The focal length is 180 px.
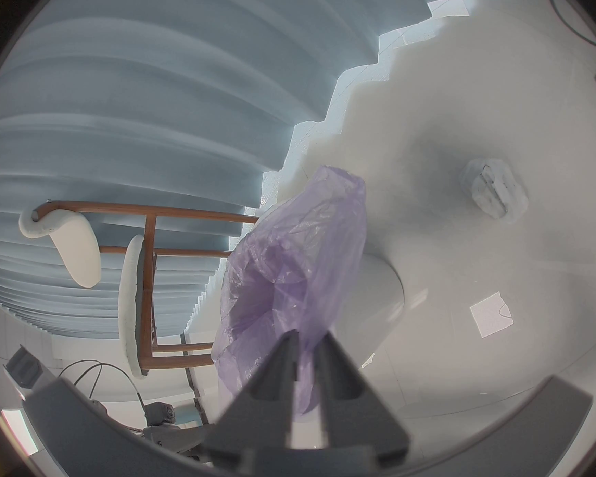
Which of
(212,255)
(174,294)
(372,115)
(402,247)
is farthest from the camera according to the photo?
(174,294)

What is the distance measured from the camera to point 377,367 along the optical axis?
29.9 cm

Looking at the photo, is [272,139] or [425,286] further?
[272,139]

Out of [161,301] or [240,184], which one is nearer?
[240,184]

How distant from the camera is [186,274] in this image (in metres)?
0.93

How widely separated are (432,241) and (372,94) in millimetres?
386

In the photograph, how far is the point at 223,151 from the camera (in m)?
0.44

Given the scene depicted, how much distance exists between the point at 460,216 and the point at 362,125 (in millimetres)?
309

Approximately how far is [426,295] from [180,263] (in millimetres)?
1011

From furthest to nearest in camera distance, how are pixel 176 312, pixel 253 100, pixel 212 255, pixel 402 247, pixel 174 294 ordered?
pixel 176 312
pixel 174 294
pixel 212 255
pixel 253 100
pixel 402 247

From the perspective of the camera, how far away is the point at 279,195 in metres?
0.62

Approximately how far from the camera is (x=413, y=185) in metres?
0.29

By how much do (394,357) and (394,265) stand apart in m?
0.18

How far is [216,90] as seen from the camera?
0.35 metres

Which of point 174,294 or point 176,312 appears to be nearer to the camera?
point 174,294

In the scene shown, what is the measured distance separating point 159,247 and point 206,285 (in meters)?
0.64

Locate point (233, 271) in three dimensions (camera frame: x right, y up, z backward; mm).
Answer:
(-85, -42, -224)

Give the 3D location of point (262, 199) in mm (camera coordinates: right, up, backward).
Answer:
(-135, 147, -660)

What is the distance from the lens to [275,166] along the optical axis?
53.7 cm

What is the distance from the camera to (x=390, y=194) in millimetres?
322

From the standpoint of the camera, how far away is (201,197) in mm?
529

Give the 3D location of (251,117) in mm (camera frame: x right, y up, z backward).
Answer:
(-132, 337, -434)

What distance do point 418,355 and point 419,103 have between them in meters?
0.50
